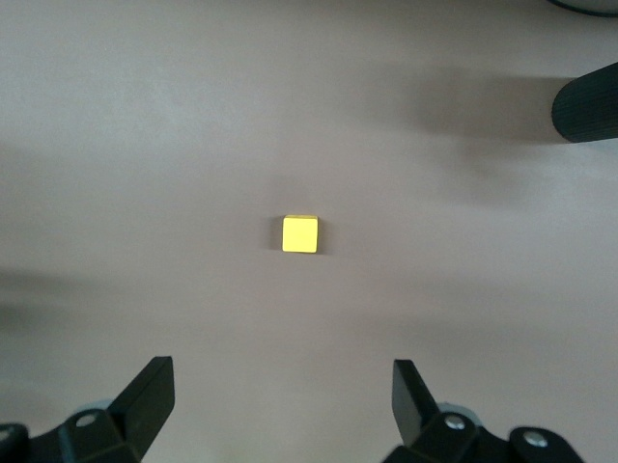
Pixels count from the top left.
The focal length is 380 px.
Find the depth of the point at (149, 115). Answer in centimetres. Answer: The point at (149, 115) sits about 57.1 centimetres away.
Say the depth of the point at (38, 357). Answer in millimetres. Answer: The point at (38, 357) sits about 634 millimetres away.
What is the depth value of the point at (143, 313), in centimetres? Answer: Estimated at 61.9 centimetres.
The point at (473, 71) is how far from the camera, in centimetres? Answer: Close to 55.5 centimetres.
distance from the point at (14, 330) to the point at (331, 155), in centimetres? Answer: Just about 60.6 centimetres.
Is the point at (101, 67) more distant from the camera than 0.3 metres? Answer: Yes.
